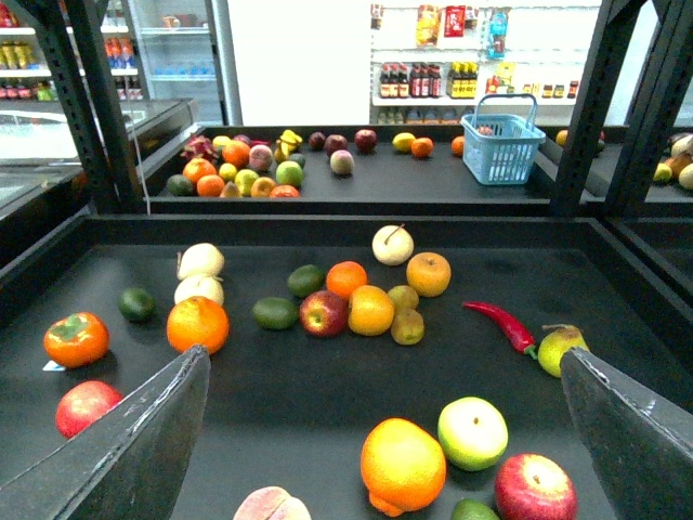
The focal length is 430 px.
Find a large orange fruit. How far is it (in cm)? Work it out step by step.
Position in the image: (403, 459)
Edges: (362, 478), (442, 451)
Apparent size = √((442 − 362)² + (478 − 451)²) = 84 px
Physical size ≈ 9.4 cm
Depth = focal length × physical size ÷ apparent size = 430 × 9.4 ÷ 84 = 48.1 cm
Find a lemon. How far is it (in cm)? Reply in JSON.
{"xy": [403, 141], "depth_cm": 160.9}
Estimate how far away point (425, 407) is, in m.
0.61
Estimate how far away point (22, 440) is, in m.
0.57
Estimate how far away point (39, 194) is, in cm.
90.8
